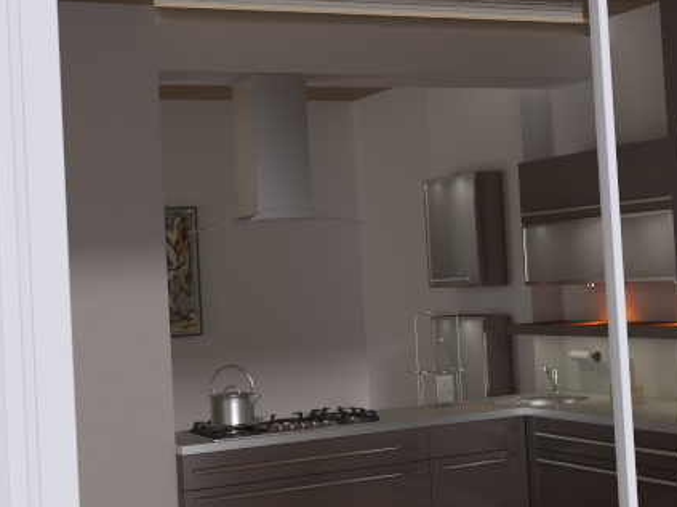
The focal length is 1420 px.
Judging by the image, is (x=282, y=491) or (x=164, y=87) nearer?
(x=282, y=491)

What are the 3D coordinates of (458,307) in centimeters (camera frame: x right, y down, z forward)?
(67, 30, 785)

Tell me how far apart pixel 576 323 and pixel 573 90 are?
118 cm

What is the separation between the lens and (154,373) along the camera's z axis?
5.85 metres

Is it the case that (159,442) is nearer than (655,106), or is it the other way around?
(159,442)

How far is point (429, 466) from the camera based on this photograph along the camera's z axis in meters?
6.22

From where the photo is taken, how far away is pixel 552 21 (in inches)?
262

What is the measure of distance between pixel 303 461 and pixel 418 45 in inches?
75.0

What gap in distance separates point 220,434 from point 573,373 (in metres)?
1.96

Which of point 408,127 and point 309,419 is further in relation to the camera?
point 408,127

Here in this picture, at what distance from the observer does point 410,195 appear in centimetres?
869

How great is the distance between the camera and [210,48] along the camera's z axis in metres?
5.98

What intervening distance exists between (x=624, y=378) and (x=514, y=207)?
4.59 m

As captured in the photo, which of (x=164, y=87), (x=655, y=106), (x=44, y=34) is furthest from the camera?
(x=164, y=87)

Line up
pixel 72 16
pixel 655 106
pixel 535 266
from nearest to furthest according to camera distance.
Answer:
pixel 72 16 → pixel 655 106 → pixel 535 266

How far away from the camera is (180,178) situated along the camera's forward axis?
8.97 meters

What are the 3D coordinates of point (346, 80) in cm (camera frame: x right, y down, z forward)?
(4, -78, 645)

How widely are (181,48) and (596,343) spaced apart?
247 cm

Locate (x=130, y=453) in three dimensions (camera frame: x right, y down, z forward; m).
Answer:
(-0.82, 0.79, 5.80)

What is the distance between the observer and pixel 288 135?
6186 millimetres

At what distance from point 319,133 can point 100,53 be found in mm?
3630

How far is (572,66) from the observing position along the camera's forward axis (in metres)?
6.67

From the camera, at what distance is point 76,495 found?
2280 millimetres
